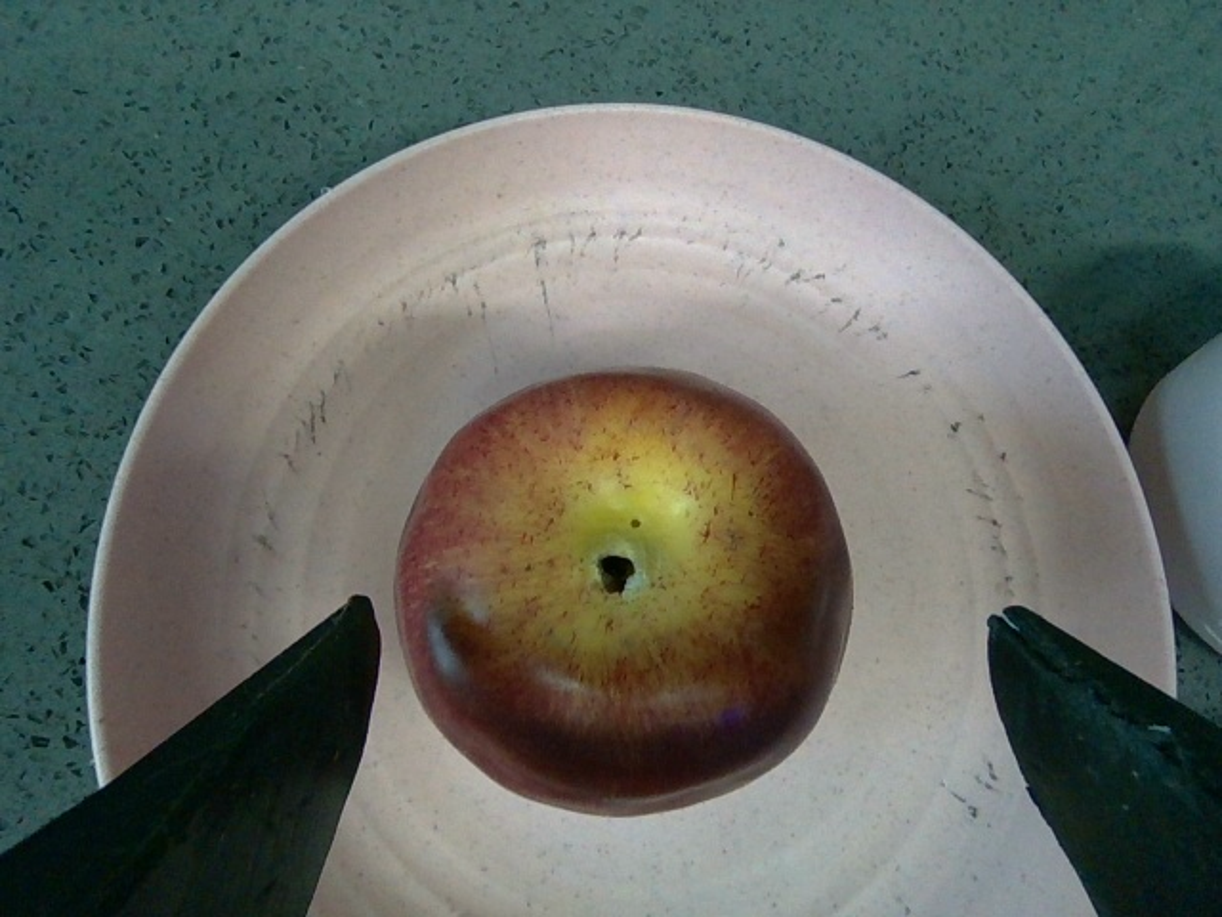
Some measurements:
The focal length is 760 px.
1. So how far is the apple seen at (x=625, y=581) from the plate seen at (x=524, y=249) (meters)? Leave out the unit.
0.11
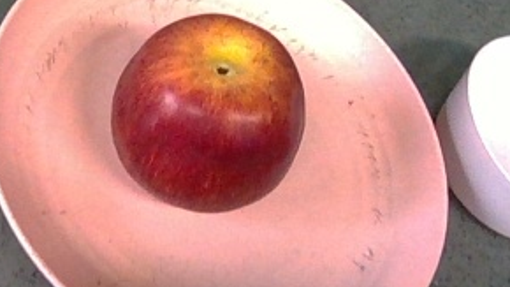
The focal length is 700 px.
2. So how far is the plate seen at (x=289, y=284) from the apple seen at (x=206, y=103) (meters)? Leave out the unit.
0.10
